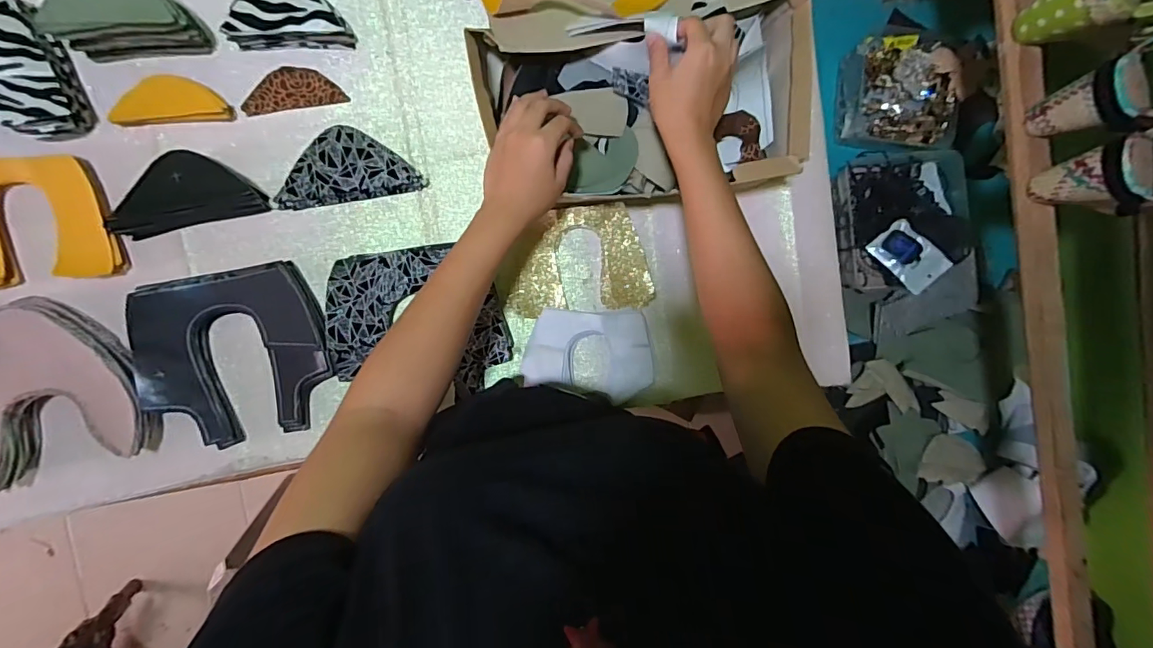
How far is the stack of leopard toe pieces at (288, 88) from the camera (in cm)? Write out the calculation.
Edges: (240, 107), (344, 92)
True size ≈ 11.6 cm
Size in pixels = √((344 - 240)² + (107 - 92)²) = 105 px
Focal length ≈ 490 px
Distance = focal length × true size / size in pixels = 490 × 11.6 / 105 = 54.1 cm
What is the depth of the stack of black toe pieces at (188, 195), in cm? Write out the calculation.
Edges: (105, 224), (260, 189)
True size ≈ 17.1 cm
Size in pixels = √((260 - 105)² + (224 - 189)²) = 159 px
Distance = focal length × true size / size in pixels = 490 × 17.1 / 159 = 52.7 cm
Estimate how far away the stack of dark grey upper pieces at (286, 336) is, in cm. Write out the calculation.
Edges: (134, 373), (326, 339)
True size ≈ 21.4 cm
Size in pixels = √((326 - 134)² + (373 - 339)²) = 195 px
Distance = focal length × true size / size in pixels = 490 × 21.4 / 195 = 53.8 cm
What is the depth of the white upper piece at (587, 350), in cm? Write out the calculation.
Edges: (521, 362), (653, 362)
True size ≈ 16.1 cm
Size in pixels = 653 - 521 = 132 px
Distance = focal length × true size / size in pixels = 490 × 16.1 / 132 = 59.8 cm
